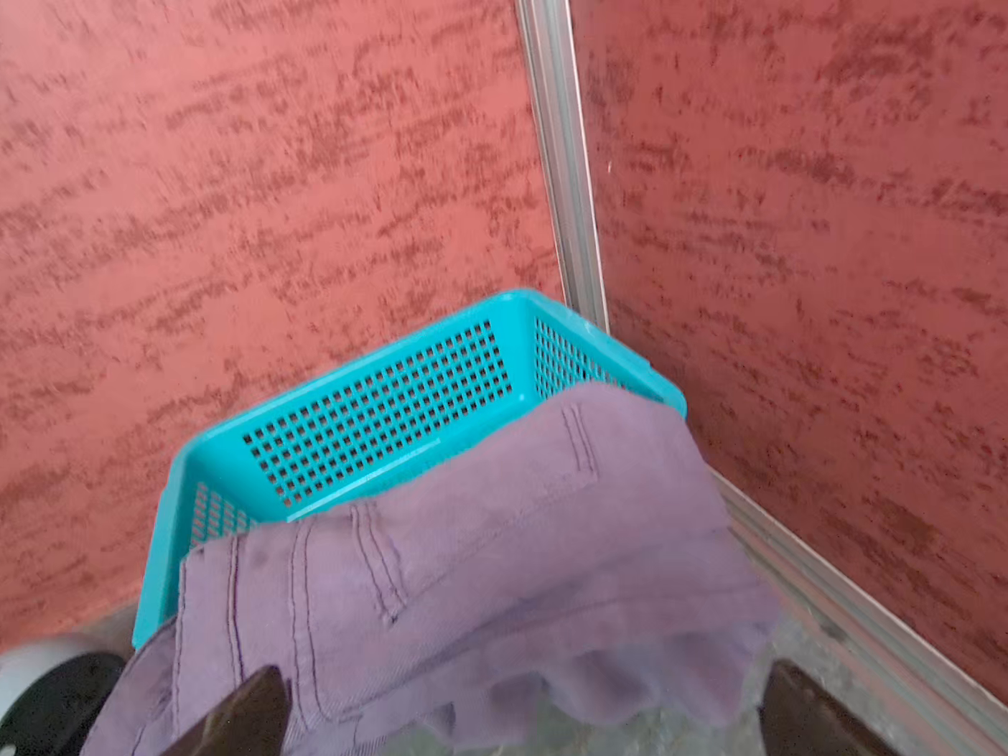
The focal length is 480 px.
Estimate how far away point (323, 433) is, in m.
0.46
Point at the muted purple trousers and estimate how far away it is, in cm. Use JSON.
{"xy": [469, 581], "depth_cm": 19.5}
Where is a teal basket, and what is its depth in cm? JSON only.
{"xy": [373, 418], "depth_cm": 47.5}
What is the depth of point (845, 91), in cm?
22.6
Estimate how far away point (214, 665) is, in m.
0.21
